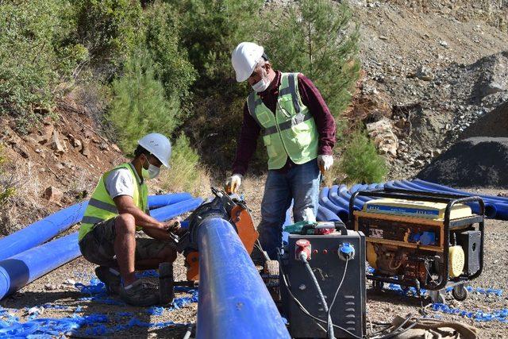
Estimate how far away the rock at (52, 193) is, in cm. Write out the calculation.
Edges: (44, 191), (61, 198)
Physical size ~ 25.5 cm
Size in the image = sqrt((61 - 44)**2 + (198 - 191)**2) = 18 px
Focal length ~ 620 px
Distance from the camera = focal length * physical size / size in the image = 620 * 25.5 / 18 = 878.3 cm
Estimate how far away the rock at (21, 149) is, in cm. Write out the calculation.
Edges: (12, 142), (29, 157)
Physical size ~ 33.5 cm
Size in the image = sqrt((29 - 12)**2 + (157 - 142)**2) = 23 px
Distance from the camera = focal length * physical size / size in the image = 620 * 33.5 / 23 = 903.0 cm
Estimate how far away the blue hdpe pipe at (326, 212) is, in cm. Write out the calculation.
Edges: (317, 217), (340, 219)
Physical size ~ 30.1 cm
Size in the image = sqrt((340 - 317)**2 + (219 - 217)**2) = 23 px
Distance from the camera = focal length * physical size / size in the image = 620 * 30.1 / 23 = 811.4 cm
